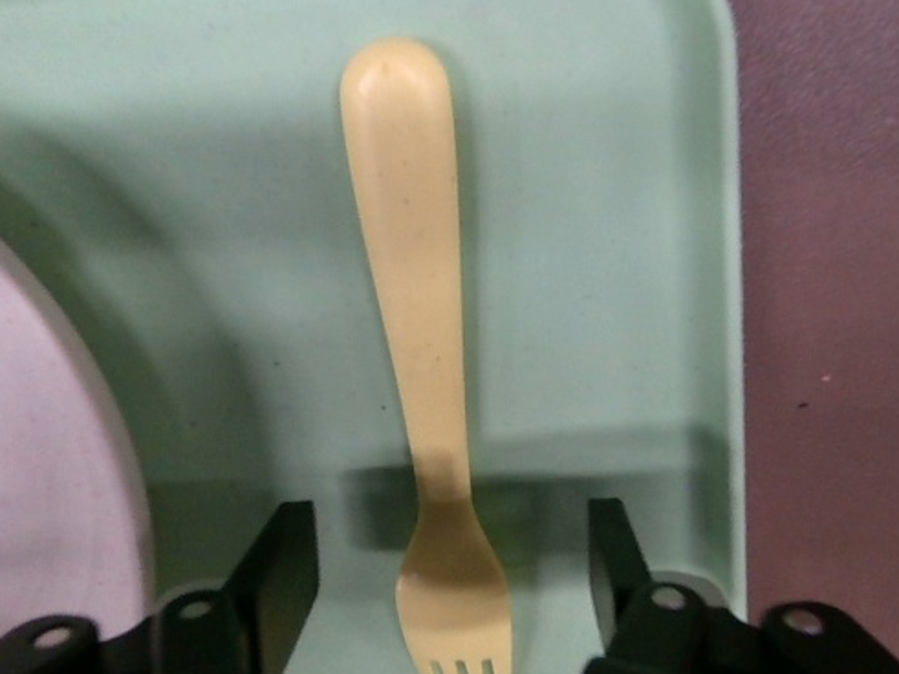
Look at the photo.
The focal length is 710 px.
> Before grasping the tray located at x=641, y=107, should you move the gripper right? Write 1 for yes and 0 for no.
1
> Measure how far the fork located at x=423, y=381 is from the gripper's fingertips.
4.1 cm
